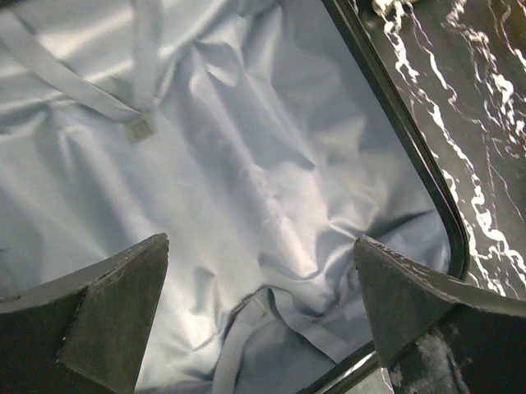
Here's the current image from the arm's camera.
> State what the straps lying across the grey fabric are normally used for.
Holding packed items in place
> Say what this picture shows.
The picture shows the grey fabric lining of what looks like an open, empty suitcase, with two dark gripper fingers in front of it.
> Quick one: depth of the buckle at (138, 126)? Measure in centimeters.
Estimated at 34 centimeters.
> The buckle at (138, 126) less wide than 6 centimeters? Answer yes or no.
yes
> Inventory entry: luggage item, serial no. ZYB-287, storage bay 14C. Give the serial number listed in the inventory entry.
ZYB-287
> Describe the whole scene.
What looks like an open suitcase with a wrinkled grey lining, straps and a dark rim fills most of the view. It lies on a dark surface with white marble-like veins, visible at the right. Two dark gripper fingers reach in from the bottom corners, and nothing appears to be packed inside.
